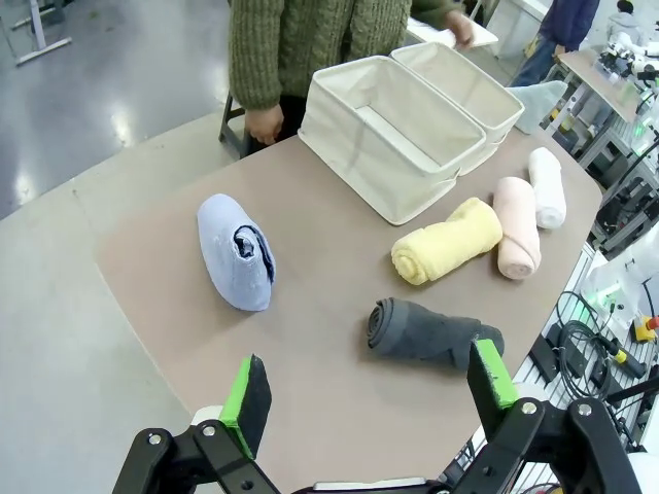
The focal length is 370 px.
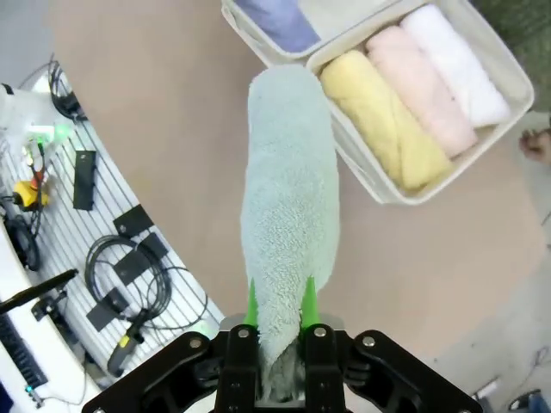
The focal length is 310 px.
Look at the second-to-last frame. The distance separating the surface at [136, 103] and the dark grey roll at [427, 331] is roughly 2.066 metres.
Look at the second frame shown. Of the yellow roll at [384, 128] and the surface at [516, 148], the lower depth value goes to the yellow roll at [384, 128].
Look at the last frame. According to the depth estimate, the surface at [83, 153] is 0.662 metres from the camera.
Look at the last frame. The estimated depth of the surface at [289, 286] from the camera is 0.127 metres.
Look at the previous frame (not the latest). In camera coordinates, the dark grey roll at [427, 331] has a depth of 0.470 metres.
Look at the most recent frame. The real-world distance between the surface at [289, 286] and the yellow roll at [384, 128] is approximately 0.338 metres.
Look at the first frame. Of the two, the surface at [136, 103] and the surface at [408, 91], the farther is the surface at [136, 103].
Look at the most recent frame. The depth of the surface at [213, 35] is 0.478 metres.
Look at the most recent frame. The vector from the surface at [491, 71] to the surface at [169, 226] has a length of 0.593 metres.
